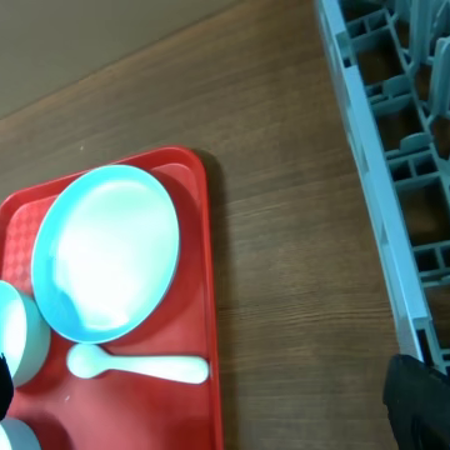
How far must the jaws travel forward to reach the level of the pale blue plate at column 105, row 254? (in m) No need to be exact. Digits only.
0.31
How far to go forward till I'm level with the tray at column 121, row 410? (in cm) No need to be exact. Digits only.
20
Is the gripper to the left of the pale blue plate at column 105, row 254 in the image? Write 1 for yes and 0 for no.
0
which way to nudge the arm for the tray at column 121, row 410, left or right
left
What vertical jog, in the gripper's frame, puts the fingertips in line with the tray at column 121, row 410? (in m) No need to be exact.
down: 0.24
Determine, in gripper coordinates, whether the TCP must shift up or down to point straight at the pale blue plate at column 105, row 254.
down
